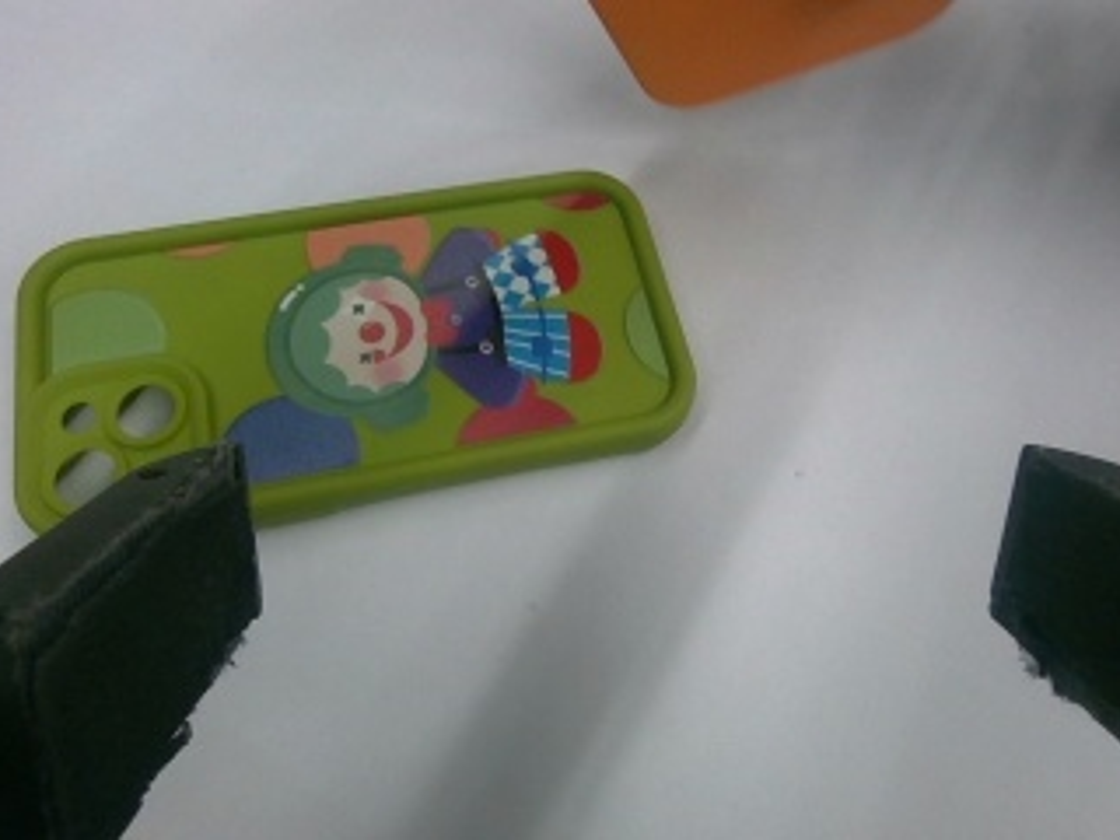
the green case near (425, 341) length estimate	5.8 in
